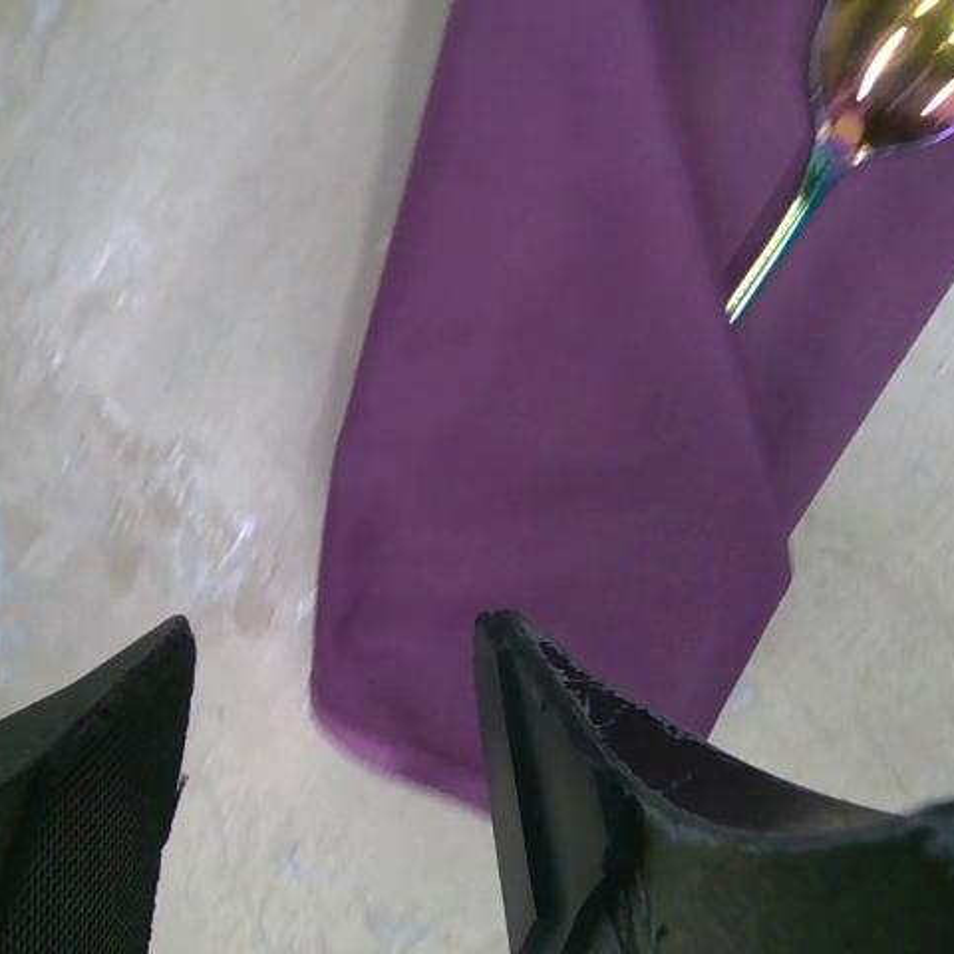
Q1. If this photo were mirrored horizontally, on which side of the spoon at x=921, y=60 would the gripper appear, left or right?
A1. Right.

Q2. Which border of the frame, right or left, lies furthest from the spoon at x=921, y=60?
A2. Left.

